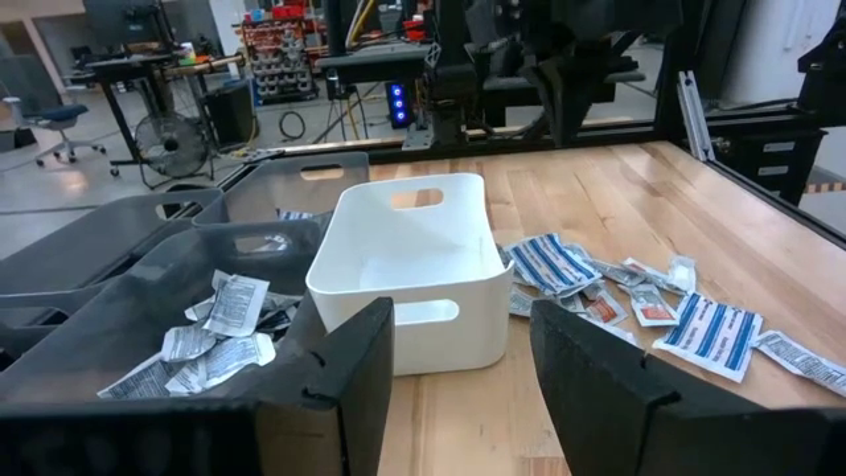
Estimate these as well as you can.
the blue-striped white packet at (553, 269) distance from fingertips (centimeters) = 29.1
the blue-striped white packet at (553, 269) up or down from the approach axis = down
